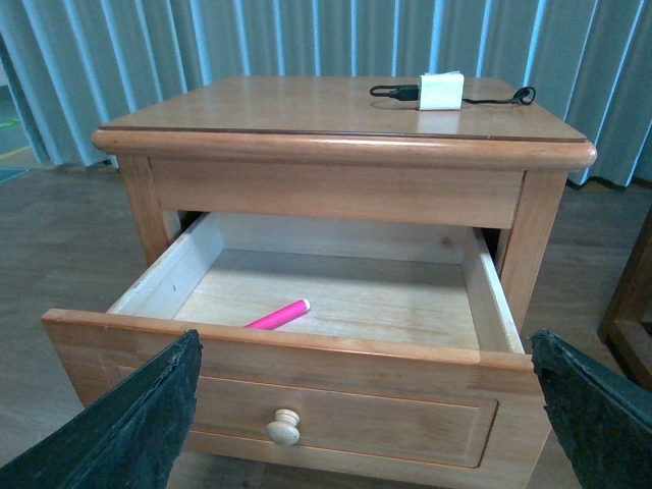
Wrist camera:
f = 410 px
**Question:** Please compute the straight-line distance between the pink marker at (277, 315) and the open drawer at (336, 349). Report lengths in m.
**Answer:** Around 0.188 m, point to point.

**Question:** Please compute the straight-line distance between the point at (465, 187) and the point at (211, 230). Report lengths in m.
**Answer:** Around 0.326 m, point to point.

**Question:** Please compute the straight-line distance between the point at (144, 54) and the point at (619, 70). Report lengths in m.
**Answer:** Around 1.779 m, point to point.

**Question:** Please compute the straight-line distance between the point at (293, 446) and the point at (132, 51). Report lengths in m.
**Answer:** Around 1.775 m, point to point.

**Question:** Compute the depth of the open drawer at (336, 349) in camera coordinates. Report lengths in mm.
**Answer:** 267 mm or so.

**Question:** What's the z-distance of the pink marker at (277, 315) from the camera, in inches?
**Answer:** That's 17.5 in.

